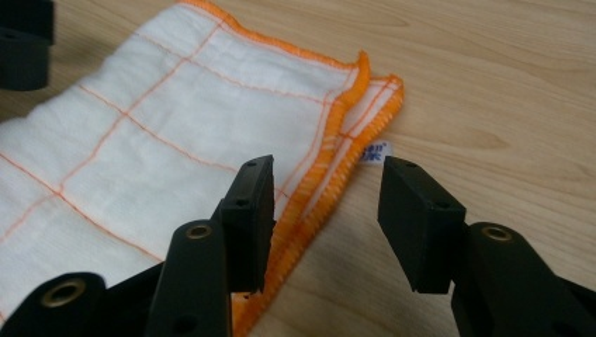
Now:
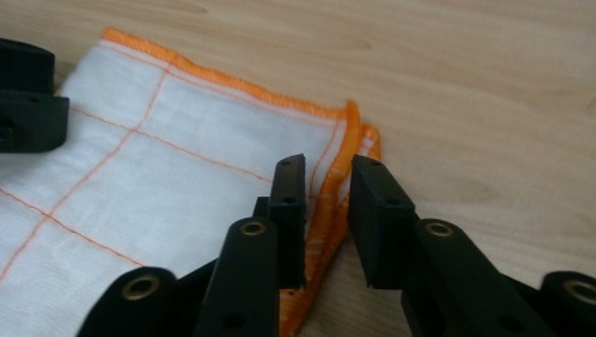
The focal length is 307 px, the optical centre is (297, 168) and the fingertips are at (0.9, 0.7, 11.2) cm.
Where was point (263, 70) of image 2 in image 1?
[313, 37]
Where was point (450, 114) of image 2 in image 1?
[472, 81]
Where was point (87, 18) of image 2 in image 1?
out of view
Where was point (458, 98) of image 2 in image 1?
[481, 70]
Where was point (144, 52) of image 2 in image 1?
[204, 9]
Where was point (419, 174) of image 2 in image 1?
[440, 124]
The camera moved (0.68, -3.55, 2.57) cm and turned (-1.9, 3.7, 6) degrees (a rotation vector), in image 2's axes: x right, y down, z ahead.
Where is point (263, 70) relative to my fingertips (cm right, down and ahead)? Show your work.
Match in image 1: (313, 37)
Lens distortion: small
Corrected for the turn = (313, 37) rotated by (1.9, -3.7, -6) degrees = (279, 25)
Parallax in y = 25 − 70 = -45 px
Pixels from centre = 25 − 168 = -143 px
Depth = (focal length × move down − pixels from centre × move ahead) ÷ parallax = (307 × (-3.55) − (-143) × 2.57) ÷ (-45) = (-1089.85 − (-367.51)) ÷ (-45) = -722.34 ÷ (-45) = 16.1 cm
Right of the camera = (x − centre x) × depth ÷ focal length = (263 − 297) × 16.1 ÷ 307 = -1.8 cm
Down from the camera = (y − centre y) × depth ÷ focal length = (70 − 168) × 16.1 ÷ 307 = -5.1 cm
Offset = (right, down, depth) − fingertips = (-1.8, -5.1, 16.1) − (0.9, 0.7, 11.2) = (-2.7, -5.8, 4.9) cm
Between the fingers? no
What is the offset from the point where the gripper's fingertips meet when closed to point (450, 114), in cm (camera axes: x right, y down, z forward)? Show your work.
Match in image 1: (472, 81)
Lens distortion: small
Corrected for the turn = (472, 81) rotated by (1.9, -3.7, -6) degrees = (438, 56)
Parallax in y = 56 − 114 = -58 px
Pixels from centre = 56 − 168 = -112 px
Depth = (focal length × move down − pixels from centre × move ahead) ÷ parallax = (307 × (-3.55) − (-112) × 2.57) ÷ (-58) = (-1089.85 − (-287.84)) ÷ (-58) = -802.01 ÷ (-58) = 13.8 cm
Right of the camera = (x − centre x) × depth ÷ focal length = (450 − 297) × 13.8 ÷ 307 = 6.9 cm
Down from the camera = (y − centre y) × depth ÷ focal length = (114 − 168) × 13.8 ÷ 307 = -2.4 cm
Offset = (right, down, depth) − fingertips = (6.9, -2.4, 13.8) − (0.9, 0.7, 11.2) = (6.0, -3.1, 2.6) cm
Between the fingers? no
